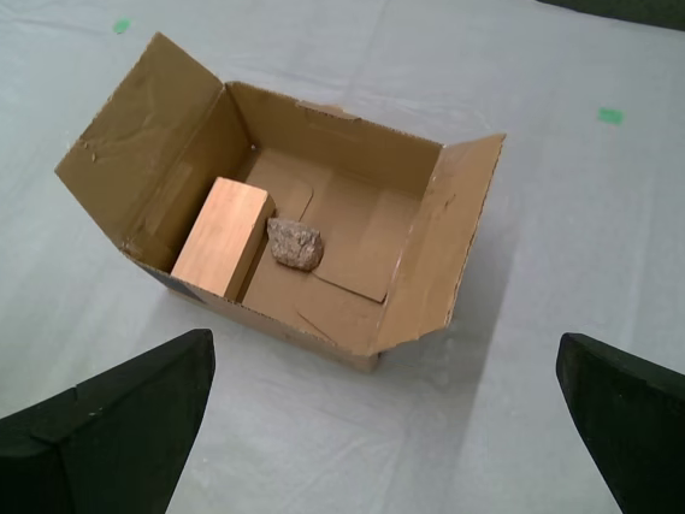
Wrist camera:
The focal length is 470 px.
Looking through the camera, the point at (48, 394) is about 0.466 meters away.
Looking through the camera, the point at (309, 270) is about 0.491 meters away.
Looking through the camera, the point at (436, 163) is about 0.406 meters away.
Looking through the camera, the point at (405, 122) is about 0.565 meters away.
